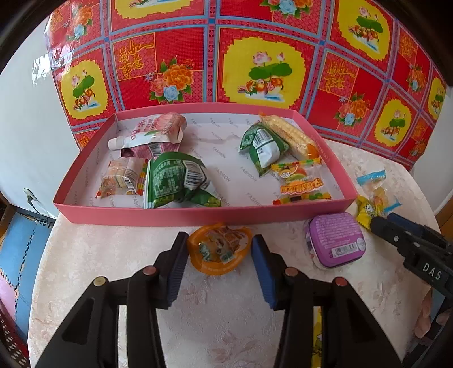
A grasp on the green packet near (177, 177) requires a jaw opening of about five centimetres.
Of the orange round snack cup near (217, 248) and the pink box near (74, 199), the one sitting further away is the pink box.
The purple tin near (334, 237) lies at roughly eleven centimetres from the camera.
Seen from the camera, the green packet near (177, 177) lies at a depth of twelve centimetres.
